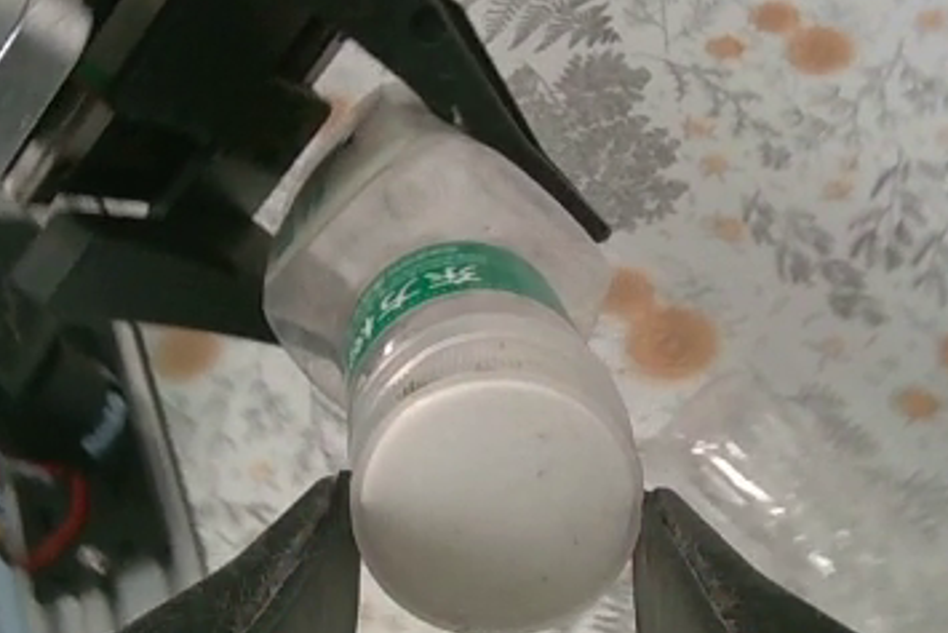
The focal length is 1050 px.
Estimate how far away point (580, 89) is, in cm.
63.9
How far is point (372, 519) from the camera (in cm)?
13.6
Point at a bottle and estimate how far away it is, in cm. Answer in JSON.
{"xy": [433, 292], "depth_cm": 16.1}
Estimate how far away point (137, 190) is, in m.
0.24
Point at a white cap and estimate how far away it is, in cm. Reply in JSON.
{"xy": [498, 474], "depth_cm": 13.5}
